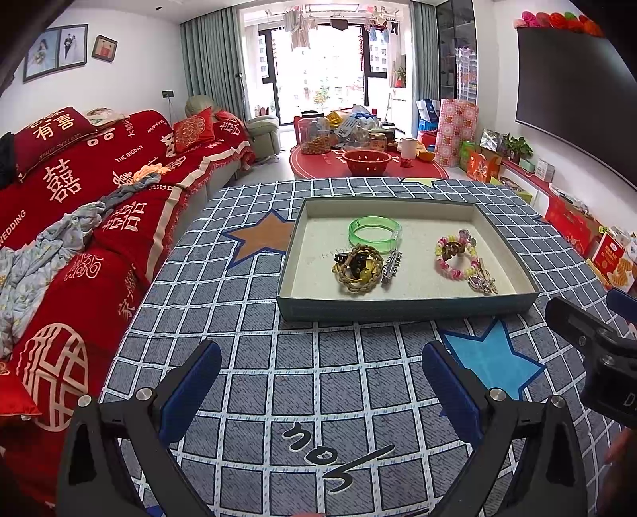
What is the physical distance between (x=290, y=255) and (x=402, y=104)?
13.631 feet

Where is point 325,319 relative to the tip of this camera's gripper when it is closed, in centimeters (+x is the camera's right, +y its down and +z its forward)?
(0.4, 1.1, 10.2)

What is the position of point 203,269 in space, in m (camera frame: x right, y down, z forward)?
(-0.164, -0.003, 0.315)

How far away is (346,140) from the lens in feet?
3.79

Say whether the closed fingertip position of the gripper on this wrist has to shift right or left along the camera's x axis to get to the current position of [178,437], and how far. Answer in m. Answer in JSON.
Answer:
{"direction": "left", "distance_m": 0.048}

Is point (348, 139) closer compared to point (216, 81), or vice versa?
point (348, 139)

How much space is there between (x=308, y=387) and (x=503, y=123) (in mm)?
2967

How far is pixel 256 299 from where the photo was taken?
26.5 cm

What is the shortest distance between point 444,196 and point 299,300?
1.293 ft

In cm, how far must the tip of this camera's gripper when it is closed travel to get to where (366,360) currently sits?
9.2

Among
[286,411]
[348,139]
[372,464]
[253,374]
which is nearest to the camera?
[372,464]

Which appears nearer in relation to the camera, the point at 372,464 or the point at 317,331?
the point at 372,464

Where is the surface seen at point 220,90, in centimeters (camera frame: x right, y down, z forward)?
(-131.3, -237.4, 235.9)

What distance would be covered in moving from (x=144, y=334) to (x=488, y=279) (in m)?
0.42

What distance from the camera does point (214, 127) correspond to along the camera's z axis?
1.73 m

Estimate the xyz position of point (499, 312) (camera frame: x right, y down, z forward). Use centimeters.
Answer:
(19.2, 4.3, 21.3)

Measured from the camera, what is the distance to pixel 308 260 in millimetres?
306

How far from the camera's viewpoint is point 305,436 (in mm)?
155

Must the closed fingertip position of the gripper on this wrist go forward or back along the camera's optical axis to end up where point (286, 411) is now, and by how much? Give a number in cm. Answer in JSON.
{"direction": "forward", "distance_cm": 4.1}

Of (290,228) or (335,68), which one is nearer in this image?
(290,228)

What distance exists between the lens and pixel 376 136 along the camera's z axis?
1.05 m

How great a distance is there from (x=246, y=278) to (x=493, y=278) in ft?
1.03

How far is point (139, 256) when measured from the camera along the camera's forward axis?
729 millimetres

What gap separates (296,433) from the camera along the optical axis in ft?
0.52

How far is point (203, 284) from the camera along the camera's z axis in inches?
11.50

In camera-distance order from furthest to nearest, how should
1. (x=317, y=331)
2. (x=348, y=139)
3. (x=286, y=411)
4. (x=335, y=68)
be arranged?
(x=335, y=68)
(x=348, y=139)
(x=317, y=331)
(x=286, y=411)

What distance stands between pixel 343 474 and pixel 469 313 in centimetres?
18.9
